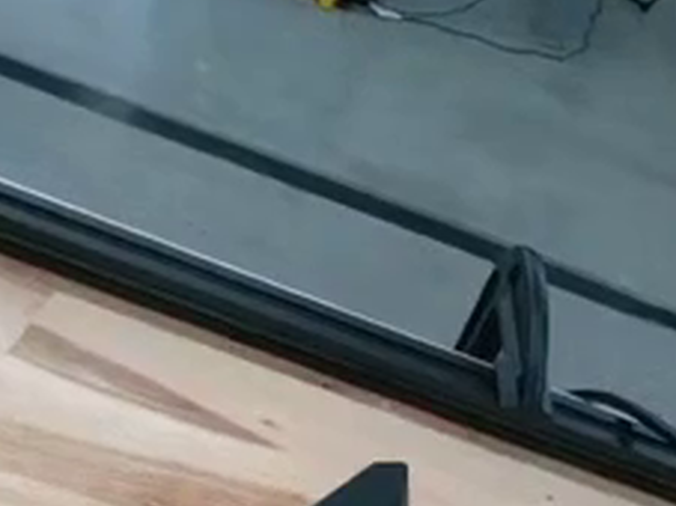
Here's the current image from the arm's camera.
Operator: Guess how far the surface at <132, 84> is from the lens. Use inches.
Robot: Maybe 86.2 inches.
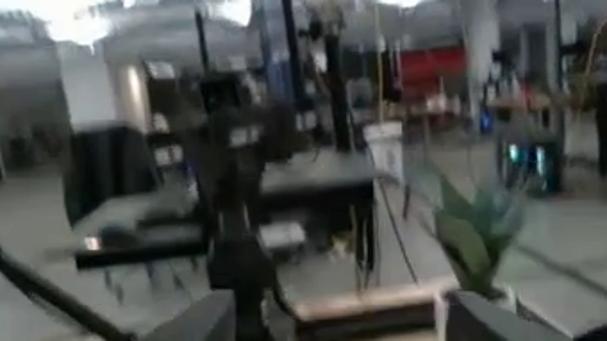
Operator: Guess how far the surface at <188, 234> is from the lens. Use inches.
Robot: Maybe 49.2 inches.
